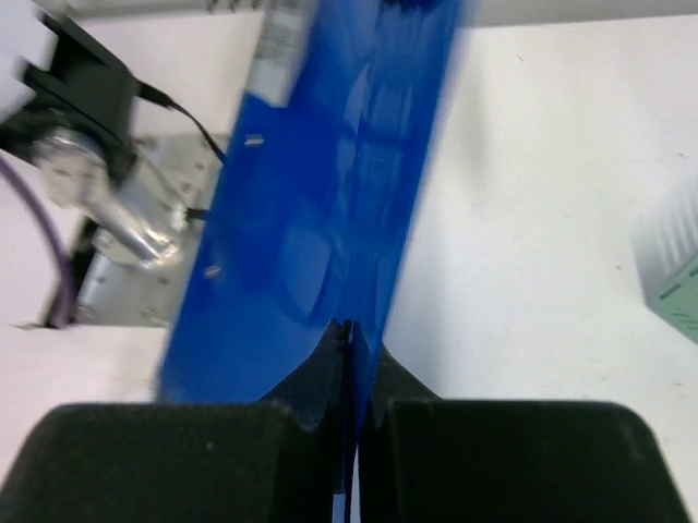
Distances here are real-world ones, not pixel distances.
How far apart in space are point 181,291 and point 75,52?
0.174 metres

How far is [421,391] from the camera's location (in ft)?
0.291

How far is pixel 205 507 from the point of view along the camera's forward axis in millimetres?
29

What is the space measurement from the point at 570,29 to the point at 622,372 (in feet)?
1.111

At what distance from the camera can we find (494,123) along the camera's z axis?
38.3cm

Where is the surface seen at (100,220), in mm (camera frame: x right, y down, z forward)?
(-187, -32, 314)

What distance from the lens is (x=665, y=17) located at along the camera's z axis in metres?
0.410

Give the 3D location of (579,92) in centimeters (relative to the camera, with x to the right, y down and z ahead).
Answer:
(20.4, -15.7, 38.5)

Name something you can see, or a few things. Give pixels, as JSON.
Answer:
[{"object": "blue sheet", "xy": [328, 196]}]

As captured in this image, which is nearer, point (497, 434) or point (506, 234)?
point (497, 434)

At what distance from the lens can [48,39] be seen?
23.8 cm

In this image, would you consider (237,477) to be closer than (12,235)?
Yes

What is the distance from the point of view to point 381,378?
0.093m

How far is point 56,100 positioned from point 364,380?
244 mm

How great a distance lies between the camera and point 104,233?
0.363 m

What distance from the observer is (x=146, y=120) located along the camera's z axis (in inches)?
17.24

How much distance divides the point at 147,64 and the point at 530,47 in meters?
0.419
